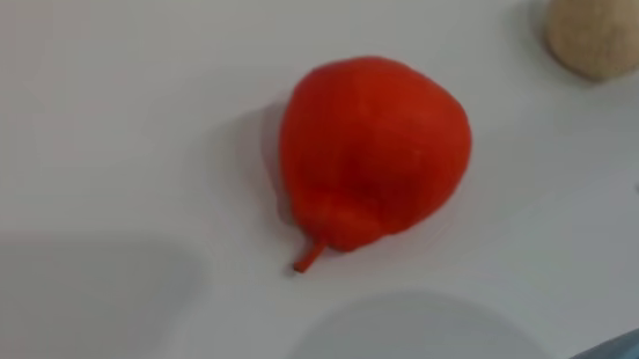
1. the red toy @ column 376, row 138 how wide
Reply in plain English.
81 mm wide.
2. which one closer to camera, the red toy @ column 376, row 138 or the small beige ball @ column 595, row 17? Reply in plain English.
Looks like the red toy.
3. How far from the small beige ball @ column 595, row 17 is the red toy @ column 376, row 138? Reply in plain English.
Just about 163 mm.
